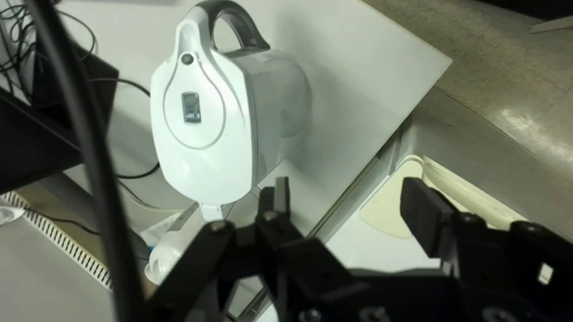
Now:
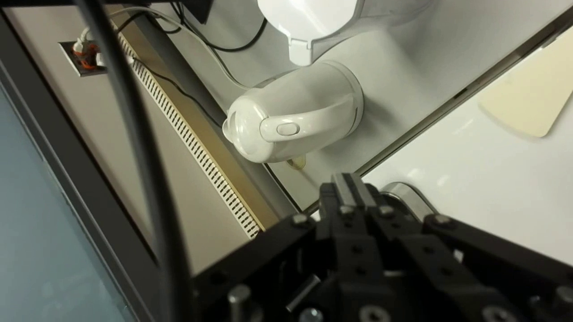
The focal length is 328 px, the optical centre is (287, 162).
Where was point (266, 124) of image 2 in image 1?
hidden
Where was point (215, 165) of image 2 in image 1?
hidden
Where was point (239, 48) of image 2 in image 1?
[143, 174]
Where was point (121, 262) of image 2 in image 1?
out of view
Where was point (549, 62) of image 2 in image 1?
[397, 186]
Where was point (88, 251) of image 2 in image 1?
out of view
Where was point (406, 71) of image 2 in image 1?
[301, 180]
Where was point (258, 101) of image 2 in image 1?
[177, 246]
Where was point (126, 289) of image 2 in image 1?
out of view
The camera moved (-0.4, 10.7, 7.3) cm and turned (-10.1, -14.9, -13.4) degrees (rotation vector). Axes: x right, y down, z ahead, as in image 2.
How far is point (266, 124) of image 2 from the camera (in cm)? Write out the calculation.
Match in image 1: hidden, so can't triangulate
Depth ≈ 48.3 cm
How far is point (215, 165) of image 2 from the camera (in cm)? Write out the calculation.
Match in image 1: hidden, so can't triangulate
Depth ≈ 81.4 cm
